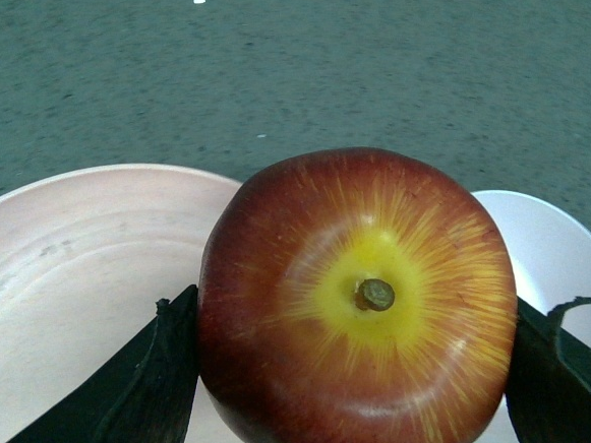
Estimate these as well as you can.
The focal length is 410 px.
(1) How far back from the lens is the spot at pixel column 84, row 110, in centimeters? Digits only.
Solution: 23.4
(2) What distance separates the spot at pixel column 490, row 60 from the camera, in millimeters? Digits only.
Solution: 293
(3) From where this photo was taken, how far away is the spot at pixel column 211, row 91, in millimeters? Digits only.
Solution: 250
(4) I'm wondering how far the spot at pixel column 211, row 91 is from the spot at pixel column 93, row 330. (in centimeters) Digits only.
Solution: 15.0
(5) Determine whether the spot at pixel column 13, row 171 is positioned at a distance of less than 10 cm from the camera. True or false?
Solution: false
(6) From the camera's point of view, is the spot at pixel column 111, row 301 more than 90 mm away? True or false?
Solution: true
